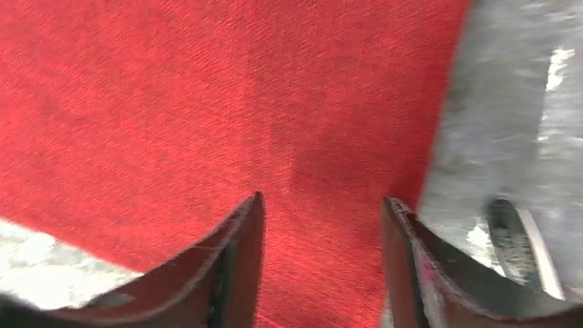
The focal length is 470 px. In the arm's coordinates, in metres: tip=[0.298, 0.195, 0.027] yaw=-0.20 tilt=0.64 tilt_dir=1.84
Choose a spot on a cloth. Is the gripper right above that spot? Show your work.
Cloth: pixel (183, 32)
Going straight down, the gripper lands at: (335, 191)
Offset right in the image ≈ -0.053 m
Offset up in the image ≈ 0.052 m
Image right, in the arm's axes = (cos(yaw), sin(yaw)) = (cos(-0.20), sin(-0.20)) = (0.980, -0.199)
Image up, in the arm's axes = (-sin(yaw), cos(yaw)) = (0.199, 0.980)
Move = offset right × image right + offset up × image up = -0.053 × (0.980, -0.199) + 0.052 × (0.199, 0.980) = (-0.042, 0.062) m
Target = tip + move = (0.298, 0.195) + (-0.042, 0.062) = (0.256, 0.257) m
Length of the move = √((-0.042)² + 0.062²) = 0.075 m
Lined up (within 0.02 m)? 0.075 ≥ 0.02, so no
